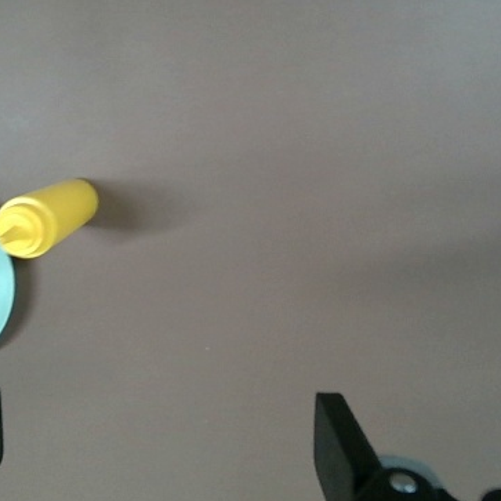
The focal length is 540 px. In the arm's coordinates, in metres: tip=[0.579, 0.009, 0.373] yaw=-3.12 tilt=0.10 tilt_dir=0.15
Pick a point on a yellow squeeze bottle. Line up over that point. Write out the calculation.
Yellow squeeze bottle: at (50, 218)
Where the gripper would land: (219, 221)
Gap right in the image ≈ -0.127 m
Gap up in the image ≈ 0.020 m
Image right, in the arm's axes = (cos(yaw), sin(yaw)) = (cos(-3.12), sin(-3.12)) = (-1.000, -0.022)
Image up, in the arm's axes = (-sin(yaw), cos(yaw)) = (0.022, -1.000)
Move = gap right × image right + gap up × image up = -0.127 × (-1.000, -0.022) + 0.020 × (0.022, -1.000) = (0.127, -0.017) m
New position = tip + move = (0.579, 0.009) + (0.127, -0.017) = (0.706, -0.008) m
Length of the move = √(0.127² + (-0.017)²) = 0.128 m
Lined up to begin with (within 0.02 m)? 0.128 ≥ 0.02, so no
